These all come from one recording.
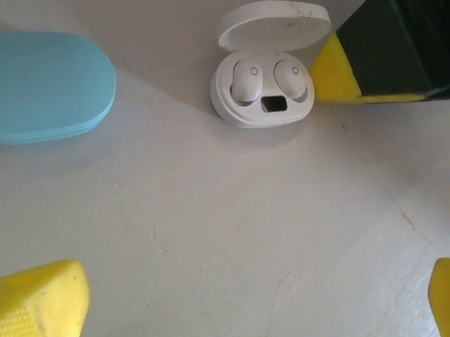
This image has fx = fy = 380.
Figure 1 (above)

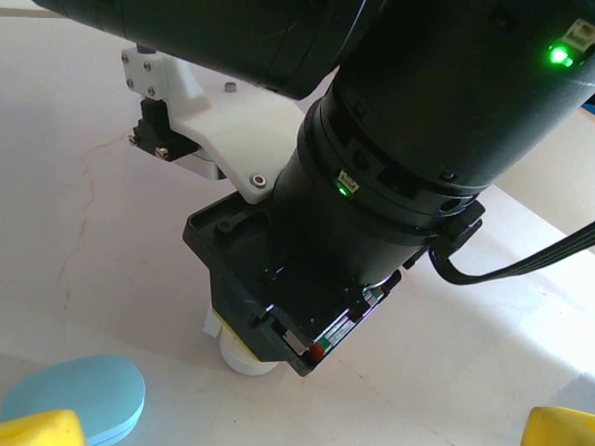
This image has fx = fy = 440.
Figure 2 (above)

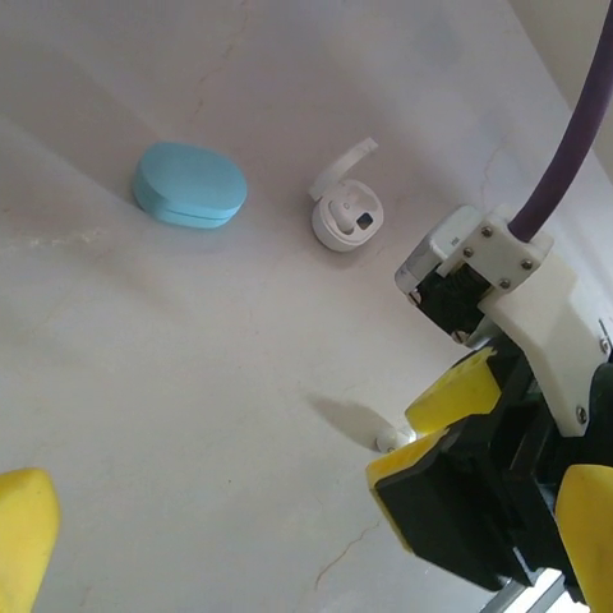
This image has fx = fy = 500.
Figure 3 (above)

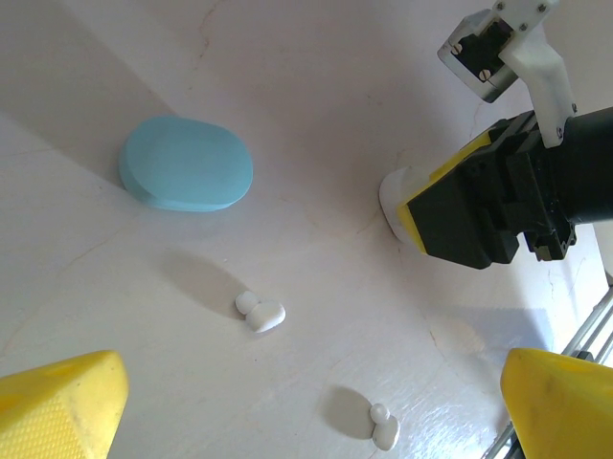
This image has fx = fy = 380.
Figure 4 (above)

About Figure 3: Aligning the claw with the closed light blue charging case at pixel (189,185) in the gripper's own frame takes 5.9 centimetres left and 1.5 centimetres up.
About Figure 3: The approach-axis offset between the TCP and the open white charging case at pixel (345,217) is 24.2 centimetres.
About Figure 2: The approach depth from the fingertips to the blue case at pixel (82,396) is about 7.9 centimetres.
